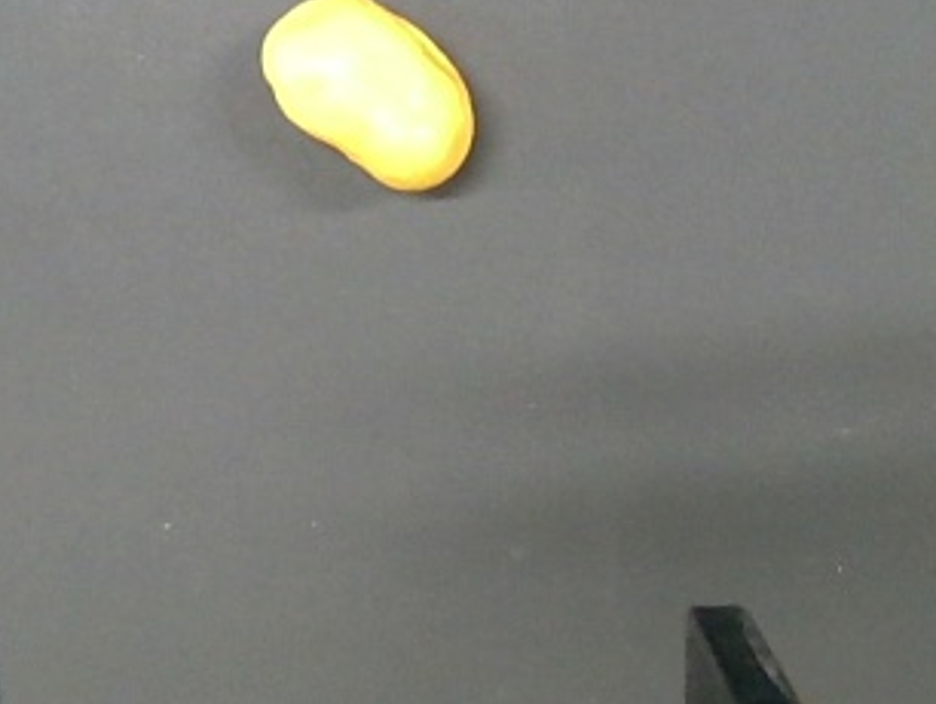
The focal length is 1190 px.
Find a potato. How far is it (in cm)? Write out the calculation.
Location: (371, 93)
Endpoints: (277, 22), (470, 153)
Size in the image = √((470 − 277)² + (153 − 22)²) = 233 px
Real size ≈ 9.1 cm
Depth = focal length × real size / size in the image = 1190 × 9.1 / 233 = 46.5 cm
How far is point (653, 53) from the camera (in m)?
0.51
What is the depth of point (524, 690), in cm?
54.3
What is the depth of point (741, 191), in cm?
51.5
